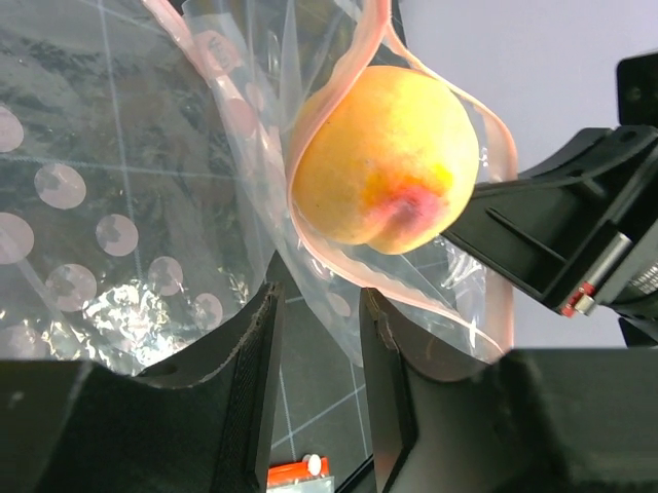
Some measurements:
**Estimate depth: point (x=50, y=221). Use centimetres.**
22 cm

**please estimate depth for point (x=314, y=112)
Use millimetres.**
150 mm

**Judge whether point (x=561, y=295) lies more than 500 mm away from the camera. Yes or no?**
no

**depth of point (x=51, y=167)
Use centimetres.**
22 cm

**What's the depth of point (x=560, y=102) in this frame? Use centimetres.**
65 cm

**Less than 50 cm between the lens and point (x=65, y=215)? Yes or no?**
yes

